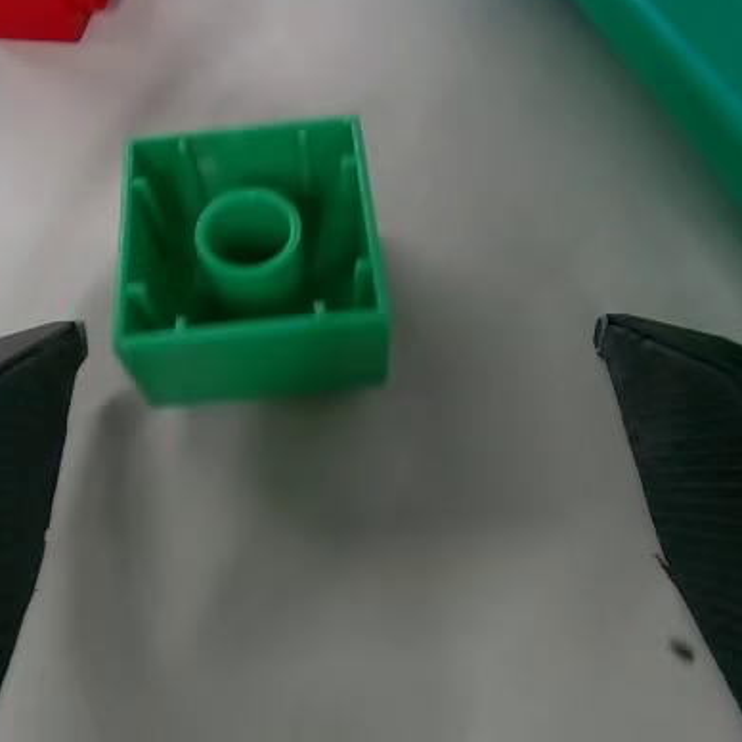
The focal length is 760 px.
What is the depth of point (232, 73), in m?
0.145
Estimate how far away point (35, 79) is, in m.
0.149
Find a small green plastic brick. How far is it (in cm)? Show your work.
Location: (249, 283)
Edges: (231, 130), (259, 398)
Apparent span = sqrt((259 - 231)**2 + (398 - 130)**2) = 269 px
Actual span ~ 3.8 cm
Distance = focal length * actual span / apparent span = 760 * 3.8 / 269 = 10.7 cm
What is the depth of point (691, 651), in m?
0.086
